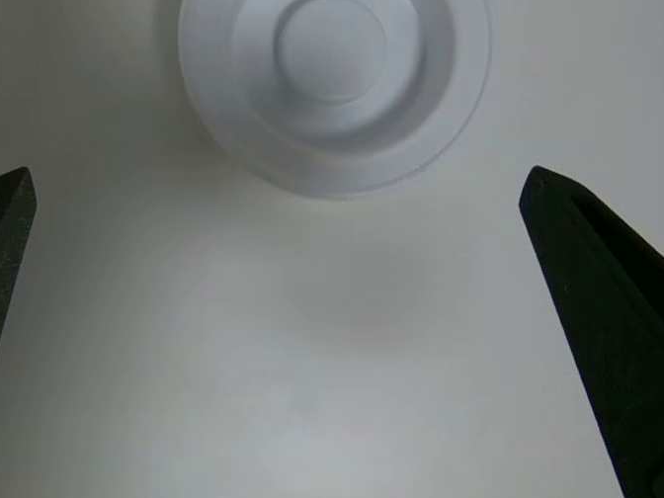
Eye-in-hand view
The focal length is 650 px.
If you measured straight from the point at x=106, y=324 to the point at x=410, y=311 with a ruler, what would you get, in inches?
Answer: Approximately 4.7 in.
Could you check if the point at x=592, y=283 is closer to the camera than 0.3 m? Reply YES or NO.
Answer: YES
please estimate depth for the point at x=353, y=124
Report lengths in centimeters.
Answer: About 23.7 cm from the camera.
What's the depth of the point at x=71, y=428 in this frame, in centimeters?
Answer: Approximately 23.4 cm.
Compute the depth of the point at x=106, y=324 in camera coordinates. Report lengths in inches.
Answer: About 9.2 in.
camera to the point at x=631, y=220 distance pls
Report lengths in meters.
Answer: 0.284 m from the camera.
